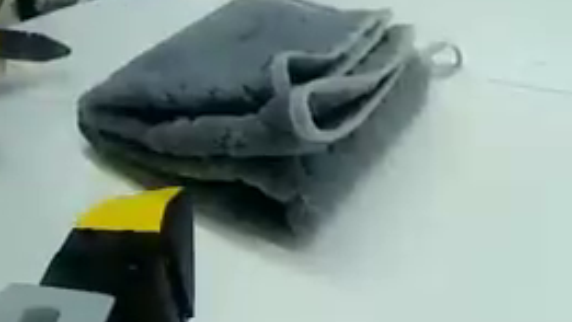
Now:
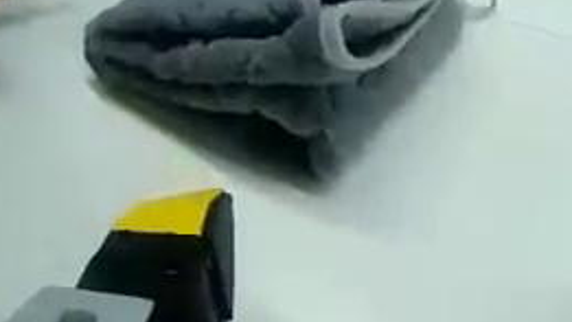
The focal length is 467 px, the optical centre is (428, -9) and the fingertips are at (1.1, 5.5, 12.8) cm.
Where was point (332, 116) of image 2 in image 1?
[307, 182]
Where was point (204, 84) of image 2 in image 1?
[193, 156]
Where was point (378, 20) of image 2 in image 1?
[344, 92]
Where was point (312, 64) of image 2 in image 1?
[284, 138]
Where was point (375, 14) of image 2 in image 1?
[341, 87]
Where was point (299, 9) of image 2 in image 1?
[271, 89]
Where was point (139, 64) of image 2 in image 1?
[132, 137]
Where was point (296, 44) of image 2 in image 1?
[270, 122]
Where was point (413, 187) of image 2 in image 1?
[385, 242]
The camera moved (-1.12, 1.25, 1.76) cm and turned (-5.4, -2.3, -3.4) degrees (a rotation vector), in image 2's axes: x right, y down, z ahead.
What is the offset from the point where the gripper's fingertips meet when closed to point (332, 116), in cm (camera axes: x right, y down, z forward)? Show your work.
Same point in image 1: (307, 182)
Lens distortion: too large to triangulate
Estimated depth ≈ 17.1 cm
Right of the camera ≈ -3.7 cm
Down from the camera ≈ 4.8 cm
From the fingertips = (right, down, depth) − fingertips = (-3.7, 4.8, 17.1) − (1.1, 5.5, 12.8) = (-4.8, -0.7, 4.3) cm
Would the fingertips close on that exact spot? no
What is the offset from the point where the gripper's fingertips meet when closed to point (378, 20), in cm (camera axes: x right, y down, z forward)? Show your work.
Same point in image 1: (344, 92)
Lens distortion: too large to triangulate
Estimated depth ≈ 18.4 cm
Right of the camera = (x − centre x) × depth / focal length = (378 − 428) × 18.4 / 467 = -2.0 cm
Down from the camera = (y − centre y) × depth / focal length = (20 − (-9)) × 18.4 / 467 = 1.1 cm
From the fingertips = (right, down, depth) − fingertips = (-2.0, 1.1, 18.4) − (1.1, 5.5, 12.8) = (-3.1, -4.4, 5.6) cm
Would the fingertips close on that exact spot? no
